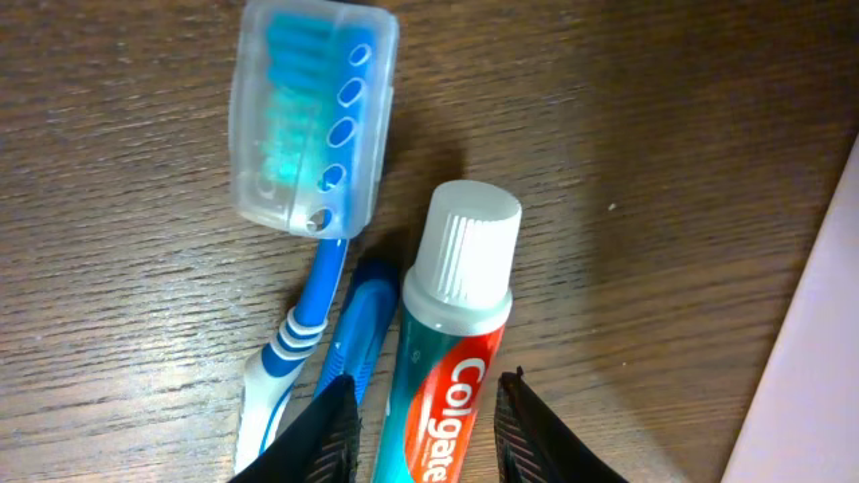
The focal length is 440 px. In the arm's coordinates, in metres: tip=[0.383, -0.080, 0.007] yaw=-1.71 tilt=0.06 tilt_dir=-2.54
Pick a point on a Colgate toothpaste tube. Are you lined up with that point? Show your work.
Colgate toothpaste tube: pixel (450, 334)
Where the gripper would land: (427, 396)
Gap right in the image ≈ 0.004 m
Gap up in the image ≈ 0.025 m
Image right, in the arm's axes = (cos(yaw), sin(yaw)) = (cos(-1.71), sin(-1.71)) = (-0.139, -0.990)
Image up, in the arm's axes = (-sin(yaw), cos(yaw)) = (0.990, -0.139)
Move = gap right × image right + gap up × image up = 0.004 × (-0.139, -0.990) + 0.025 × (0.990, -0.139) = (0.024, -0.007) m
Target = tip + move = (0.383, -0.080) + (0.024, -0.007) = (0.407, -0.087) m
Length of the move = √(0.024² + (-0.007)²) = 0.025 m
Lined up (within 0.02 m)? 0.025 ≥ 0.02, so no
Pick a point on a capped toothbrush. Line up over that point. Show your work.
Capped toothbrush: pixel (312, 121)
Where the gripper would land: (427, 396)
Gap right in the image ≈ -0.018 m
Gap up in the image ≈ 0.060 m
Image right, in the arm's axes = (cos(yaw), sin(yaw)) = (cos(-1.71), sin(-1.71)) = (-0.139, -0.990)
Image up, in the arm's axes = (-sin(yaw), cos(yaw)) = (0.990, -0.139)
Move = gap right × image right + gap up × image up = -0.018 × (-0.139, -0.990) + 0.060 × (0.990, -0.139) = (0.062, 0.009) m
Target = tip + move = (0.383, -0.080) + (0.062, 0.009) = (0.445, -0.071) m
Length of the move = √(0.062² + 0.009²) = 0.063 m
Lined up already (within 0.02 m)? 0.063 ≥ 0.02, so no
